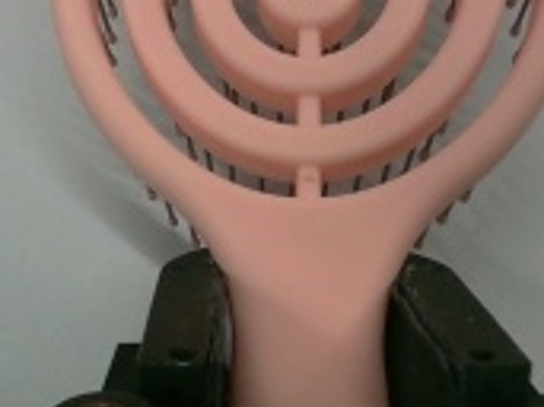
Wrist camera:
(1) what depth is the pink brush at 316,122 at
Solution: The depth is 8.1 cm.
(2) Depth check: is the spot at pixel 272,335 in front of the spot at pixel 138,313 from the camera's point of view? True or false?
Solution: true
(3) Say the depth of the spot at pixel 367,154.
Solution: Approximately 8.0 cm.
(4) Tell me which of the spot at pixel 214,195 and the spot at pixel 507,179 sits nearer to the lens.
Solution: Looks like the spot at pixel 214,195.
